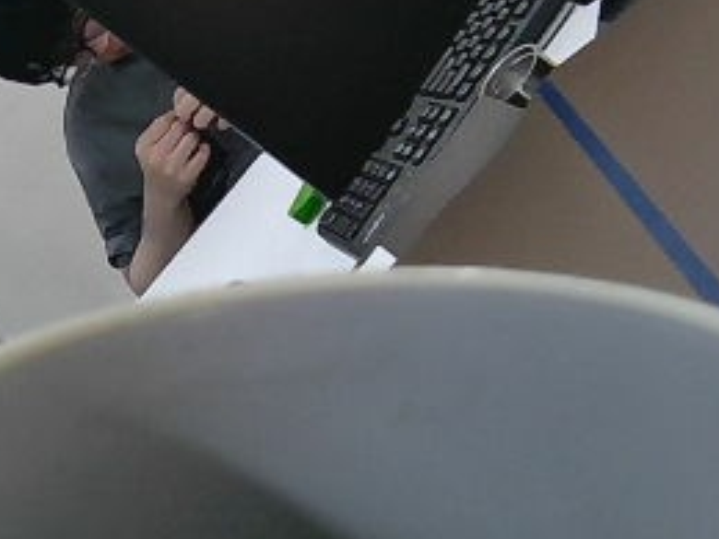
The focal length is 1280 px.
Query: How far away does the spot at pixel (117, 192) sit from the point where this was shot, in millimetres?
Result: About 1661 mm.
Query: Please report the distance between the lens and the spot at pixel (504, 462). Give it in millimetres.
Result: About 138 mm.
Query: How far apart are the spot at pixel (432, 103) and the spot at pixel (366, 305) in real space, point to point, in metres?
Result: About 0.975 m.
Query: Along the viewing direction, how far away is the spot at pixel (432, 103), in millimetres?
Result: About 1099 mm.
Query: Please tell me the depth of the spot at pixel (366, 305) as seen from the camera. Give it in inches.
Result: About 5.4 in.
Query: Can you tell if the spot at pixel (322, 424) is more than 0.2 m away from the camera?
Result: Nope.
